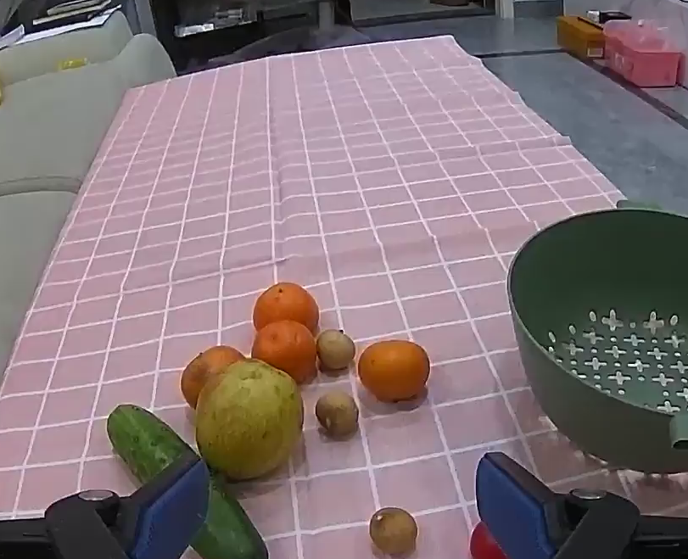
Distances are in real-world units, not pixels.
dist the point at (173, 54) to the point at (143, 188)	85.7 inches
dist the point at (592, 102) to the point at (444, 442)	70.8 inches
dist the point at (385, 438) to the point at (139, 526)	11.4 inches
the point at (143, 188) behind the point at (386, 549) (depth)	16.3 inches
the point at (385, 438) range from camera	14.6 inches
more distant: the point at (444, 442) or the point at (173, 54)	the point at (173, 54)
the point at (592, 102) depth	73.3 inches
